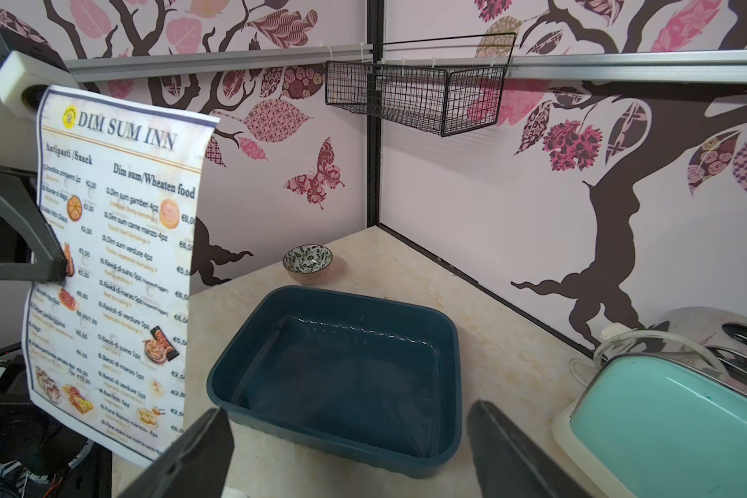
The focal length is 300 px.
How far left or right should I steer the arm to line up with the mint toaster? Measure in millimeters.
About 312 millimeters to the right.

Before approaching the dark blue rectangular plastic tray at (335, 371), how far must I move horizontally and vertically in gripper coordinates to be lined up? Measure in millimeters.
It's 28 millimeters to the left and 305 millimeters down in the gripper's frame.

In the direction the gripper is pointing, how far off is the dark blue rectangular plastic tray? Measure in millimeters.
307 millimeters in the pointing direction.

